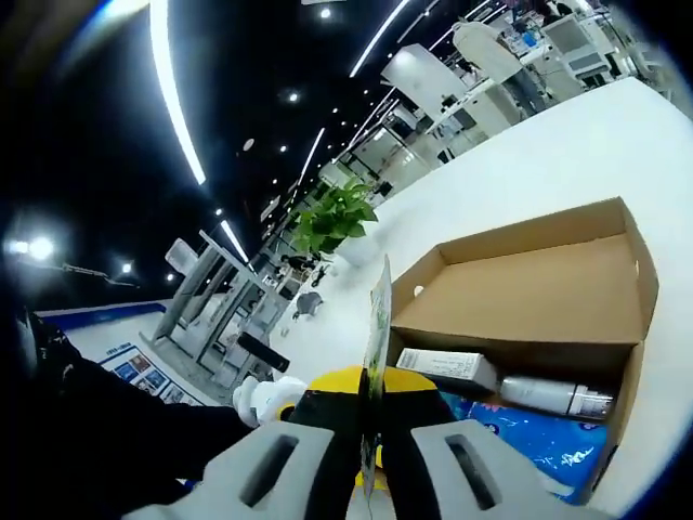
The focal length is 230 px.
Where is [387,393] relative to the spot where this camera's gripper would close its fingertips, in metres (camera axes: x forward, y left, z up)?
(-0.049, 0.002, 0.005)

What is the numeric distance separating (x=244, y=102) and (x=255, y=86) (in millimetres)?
282

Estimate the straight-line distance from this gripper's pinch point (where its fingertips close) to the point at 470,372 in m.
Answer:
0.108

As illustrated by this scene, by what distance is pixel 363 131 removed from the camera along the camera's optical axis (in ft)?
18.331

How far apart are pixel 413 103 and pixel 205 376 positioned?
23.096ft

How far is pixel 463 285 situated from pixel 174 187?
3455 millimetres

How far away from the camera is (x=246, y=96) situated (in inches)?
87.01

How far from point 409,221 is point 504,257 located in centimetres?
55.5

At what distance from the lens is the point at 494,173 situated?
509 mm

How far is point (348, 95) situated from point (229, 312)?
17.104 ft

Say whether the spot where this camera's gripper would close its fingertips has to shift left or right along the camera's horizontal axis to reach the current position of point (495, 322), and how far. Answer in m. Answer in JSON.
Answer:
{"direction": "right", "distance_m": 0.104}

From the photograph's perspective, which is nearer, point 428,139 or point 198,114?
point 198,114

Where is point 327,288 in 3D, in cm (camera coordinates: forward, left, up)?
(112.7, 18.3, -12.0)

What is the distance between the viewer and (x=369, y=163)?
588.1 centimetres

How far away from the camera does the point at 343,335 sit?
0.607 meters

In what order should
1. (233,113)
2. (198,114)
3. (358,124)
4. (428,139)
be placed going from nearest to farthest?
(198,114)
(233,113)
(428,139)
(358,124)

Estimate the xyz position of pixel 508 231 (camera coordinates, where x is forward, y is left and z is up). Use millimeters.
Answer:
(249, -184, 43)

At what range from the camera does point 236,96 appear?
2064mm

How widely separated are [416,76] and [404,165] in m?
2.514

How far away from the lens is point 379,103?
516.3cm

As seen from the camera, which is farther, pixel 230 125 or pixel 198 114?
pixel 230 125

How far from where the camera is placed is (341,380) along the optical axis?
8.7 cm

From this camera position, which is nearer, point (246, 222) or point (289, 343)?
point (289, 343)

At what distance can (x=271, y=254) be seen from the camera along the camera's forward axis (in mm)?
5648

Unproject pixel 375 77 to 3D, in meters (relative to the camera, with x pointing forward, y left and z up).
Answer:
(4.396, -0.279, 4.809)

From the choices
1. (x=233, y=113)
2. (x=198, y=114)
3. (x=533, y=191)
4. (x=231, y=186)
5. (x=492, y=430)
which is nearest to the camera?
(x=492, y=430)

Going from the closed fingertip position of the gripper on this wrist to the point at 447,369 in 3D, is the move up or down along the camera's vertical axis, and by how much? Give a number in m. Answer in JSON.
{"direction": "down", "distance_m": 0.050}
